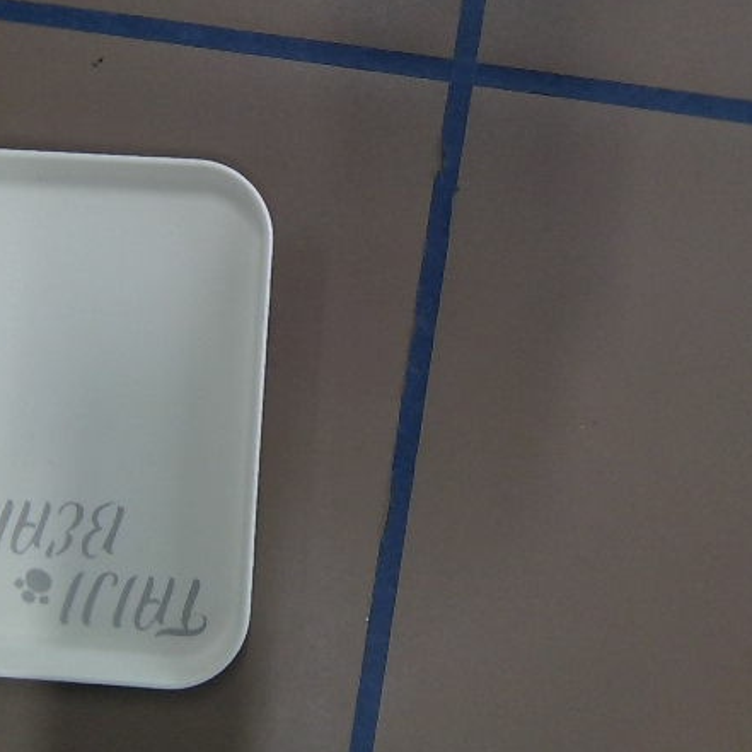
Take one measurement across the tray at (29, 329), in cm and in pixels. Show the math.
Physical size ≈ 22.7 cm
Opposite edges: (5, 675), (32, 153)
Size in pixels = √((32 − 5)² + (675 − 153)²) = 523 px
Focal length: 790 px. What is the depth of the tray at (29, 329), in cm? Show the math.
Depth = focal length × physical size ÷ size in pixels = 790 × 22.7 ÷ 523 = 34.3 cm
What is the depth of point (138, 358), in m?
0.344
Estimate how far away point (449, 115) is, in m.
0.346
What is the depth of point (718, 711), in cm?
34.1
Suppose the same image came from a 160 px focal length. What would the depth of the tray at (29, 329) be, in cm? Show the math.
Depth = focal length × physical size ÷ size in pixels = 160 × 22.7 ÷ 523 = 6.9 cm
